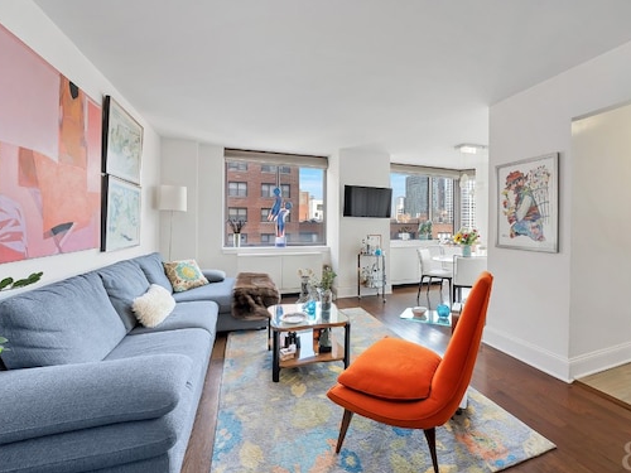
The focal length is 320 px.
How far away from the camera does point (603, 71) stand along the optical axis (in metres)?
1.97

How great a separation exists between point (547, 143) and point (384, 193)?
297 cm

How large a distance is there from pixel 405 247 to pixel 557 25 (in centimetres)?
454

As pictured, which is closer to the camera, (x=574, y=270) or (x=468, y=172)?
(x=574, y=270)

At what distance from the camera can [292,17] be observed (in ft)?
5.88

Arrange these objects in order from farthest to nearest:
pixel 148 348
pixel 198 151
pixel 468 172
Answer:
pixel 468 172 > pixel 198 151 > pixel 148 348

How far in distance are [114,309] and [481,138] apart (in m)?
4.44

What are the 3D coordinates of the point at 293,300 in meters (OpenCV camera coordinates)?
(-0.29, 0.94, 4.87)

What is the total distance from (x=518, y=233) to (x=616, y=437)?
1517mm

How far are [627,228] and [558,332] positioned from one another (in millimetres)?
1112

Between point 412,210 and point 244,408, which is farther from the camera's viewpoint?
point 412,210

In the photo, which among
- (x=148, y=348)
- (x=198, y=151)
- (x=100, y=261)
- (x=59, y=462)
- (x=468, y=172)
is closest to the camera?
(x=59, y=462)

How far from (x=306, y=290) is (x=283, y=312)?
0.90 ft

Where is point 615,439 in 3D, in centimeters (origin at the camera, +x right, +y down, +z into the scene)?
(168, 113, 169)

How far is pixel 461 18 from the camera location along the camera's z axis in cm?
168

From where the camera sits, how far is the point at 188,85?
2.81 m

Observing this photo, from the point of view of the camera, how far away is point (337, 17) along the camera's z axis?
1759mm

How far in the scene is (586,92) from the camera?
2.09m

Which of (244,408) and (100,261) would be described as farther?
(100,261)

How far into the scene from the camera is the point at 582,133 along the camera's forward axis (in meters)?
2.25

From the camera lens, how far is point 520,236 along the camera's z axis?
2.65 metres

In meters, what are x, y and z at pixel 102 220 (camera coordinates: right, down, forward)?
(-1.69, -0.14, 2.77)

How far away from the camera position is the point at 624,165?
242 cm
